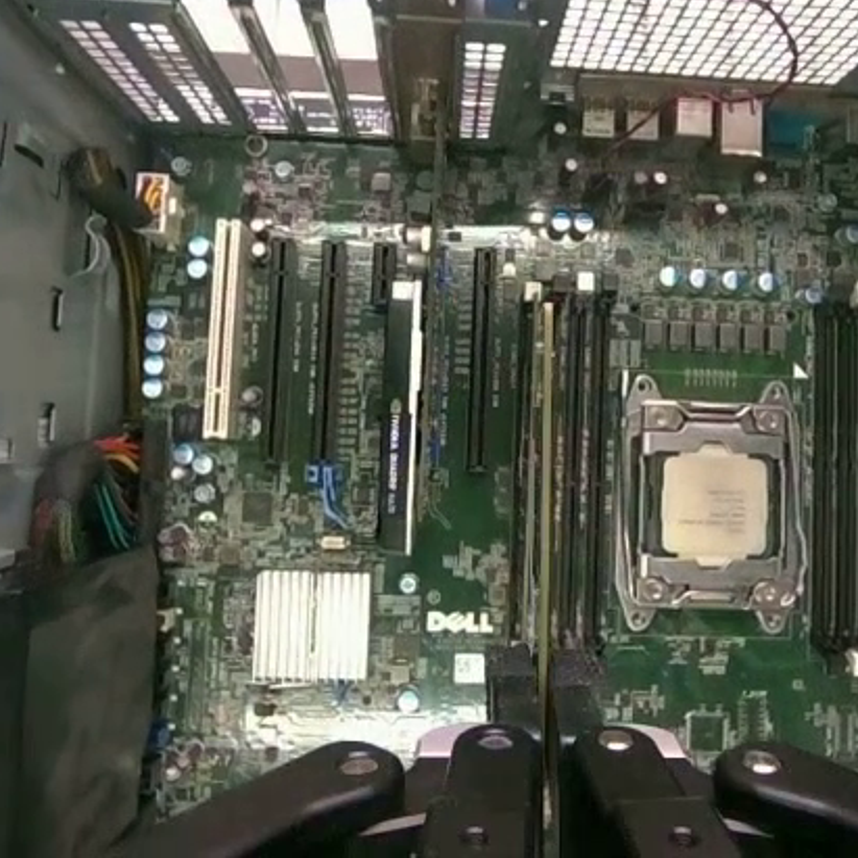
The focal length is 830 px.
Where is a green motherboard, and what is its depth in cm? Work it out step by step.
Location: (581, 274)
Edges: (157, 475), (815, 470)
Size in the image = sqrt((815 - 157)^2 + (475 - 470)^2) = 658 px
Real size ≈ 26.6 cm
Distance = focal length * real size / size in the image = 830 * 26.6 / 658 = 33.6 cm
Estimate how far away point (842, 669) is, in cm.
32.6
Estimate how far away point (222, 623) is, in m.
0.324
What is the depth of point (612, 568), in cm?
33.4
